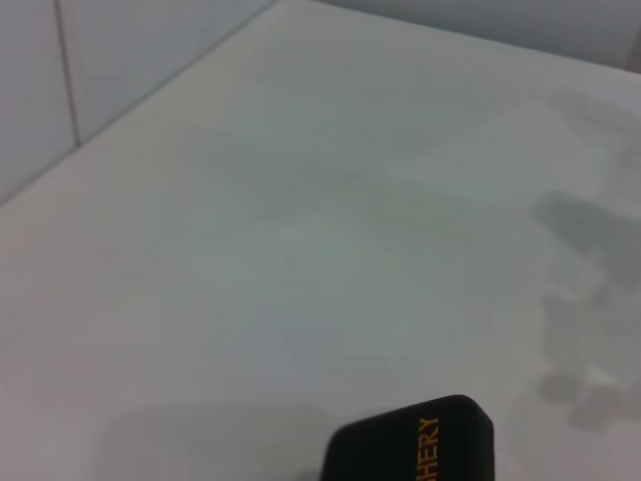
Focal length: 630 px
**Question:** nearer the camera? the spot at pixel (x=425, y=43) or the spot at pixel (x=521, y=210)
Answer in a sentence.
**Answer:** Of the spot at pixel (x=425, y=43) and the spot at pixel (x=521, y=210), the lower depth value goes to the spot at pixel (x=521, y=210).

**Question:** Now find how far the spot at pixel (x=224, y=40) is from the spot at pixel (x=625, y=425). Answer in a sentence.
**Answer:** A string stretched from the spot at pixel (x=625, y=425) to the spot at pixel (x=224, y=40) would measure 24.4 inches.

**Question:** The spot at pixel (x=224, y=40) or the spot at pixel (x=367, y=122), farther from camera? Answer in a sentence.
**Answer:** From the camera's viewpoint, the farther of the spot at pixel (x=224, y=40) and the spot at pixel (x=367, y=122) is the spot at pixel (x=224, y=40).

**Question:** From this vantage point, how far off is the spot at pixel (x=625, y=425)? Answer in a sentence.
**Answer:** From the viewpoint of this photo, the spot at pixel (x=625, y=425) is 16.8 inches away.

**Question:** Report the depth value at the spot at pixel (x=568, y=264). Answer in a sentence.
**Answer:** From where the picture was taken, the spot at pixel (x=568, y=264) is about 21.3 inches away.

